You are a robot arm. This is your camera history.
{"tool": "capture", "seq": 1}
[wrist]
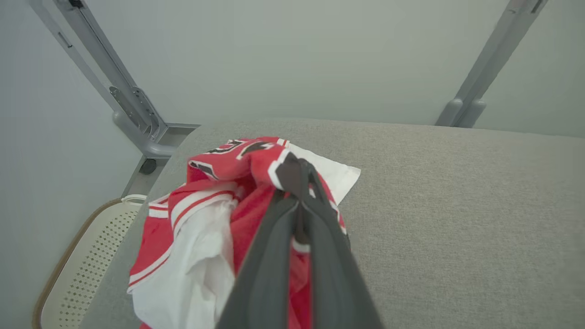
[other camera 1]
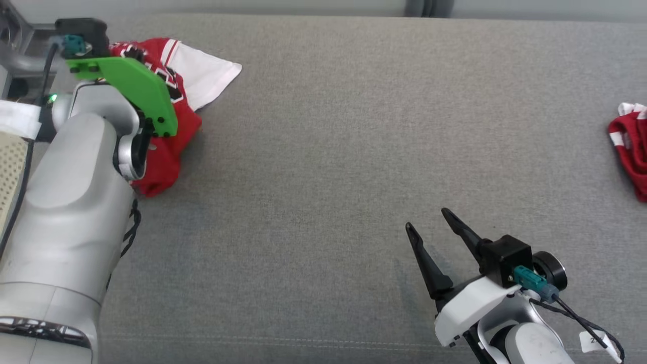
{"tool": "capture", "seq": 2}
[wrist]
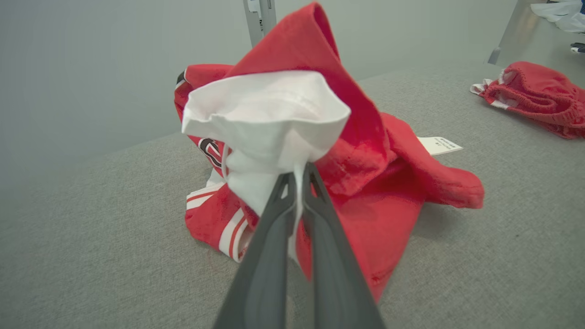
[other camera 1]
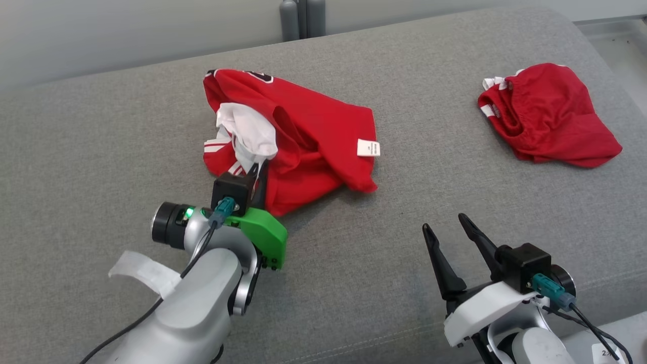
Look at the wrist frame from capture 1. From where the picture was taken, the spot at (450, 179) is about 29.7 cm away.
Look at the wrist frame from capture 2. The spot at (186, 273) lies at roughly 17.6 cm from the camera.
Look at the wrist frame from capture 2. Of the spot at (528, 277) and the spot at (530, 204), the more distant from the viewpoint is the spot at (530, 204).
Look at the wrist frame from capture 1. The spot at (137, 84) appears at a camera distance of 70.9 cm.
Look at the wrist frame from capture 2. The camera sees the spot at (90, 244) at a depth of 20.1 cm.
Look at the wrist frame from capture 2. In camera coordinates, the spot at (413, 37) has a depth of 78.4 cm.
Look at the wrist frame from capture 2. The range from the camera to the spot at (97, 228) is 21.4 cm.
